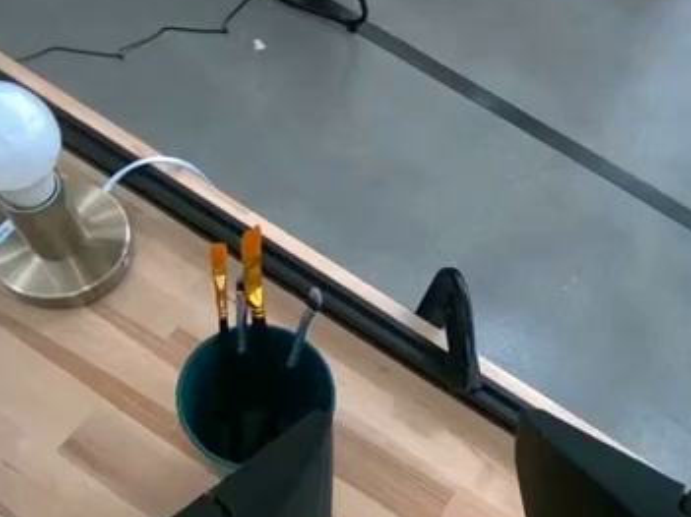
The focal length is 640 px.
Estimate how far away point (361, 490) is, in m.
0.43
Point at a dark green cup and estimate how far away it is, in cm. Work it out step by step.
Pixel: (247, 396)
Edges: (181, 426), (316, 349)
Apparent span = sqrt((316 - 181)^2 + (426 - 349)^2) = 155 px
Real span ≈ 8.2 cm
Depth = focal length * real span / apparent span = 640 * 8.2 / 155 = 33.9 cm
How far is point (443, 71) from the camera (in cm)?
188.0
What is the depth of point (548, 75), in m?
1.97
